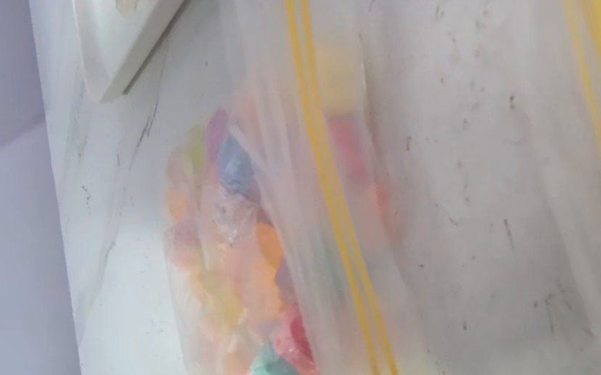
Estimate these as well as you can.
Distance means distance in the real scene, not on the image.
**Question:** I want to know how far pixel <499, 316> is from pixel <221, 213>.
**Answer:** 0.146 m

**Question:** Looking at this photo, would you say pixel <499, 316> is nearer to the camera than pixel <365, 33>? Yes or no?
**Answer:** yes

**Question:** What's the camera depth reading for pixel <427, 280>?
**Answer:** 0.126 m

**Question:** Which is the far one, pixel <85, 229> or pixel <360, 8>?
**Answer:** pixel <85, 229>

**Question:** How much more distant than pixel <221, 213> is pixel <63, 337>?
**Answer:** 0.439 m

